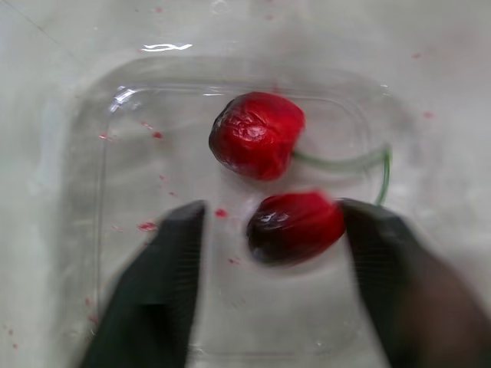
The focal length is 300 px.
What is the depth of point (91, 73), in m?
0.112
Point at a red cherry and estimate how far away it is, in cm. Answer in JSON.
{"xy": [255, 133], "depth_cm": 9.8}
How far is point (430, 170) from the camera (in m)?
0.111
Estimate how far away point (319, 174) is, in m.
0.110
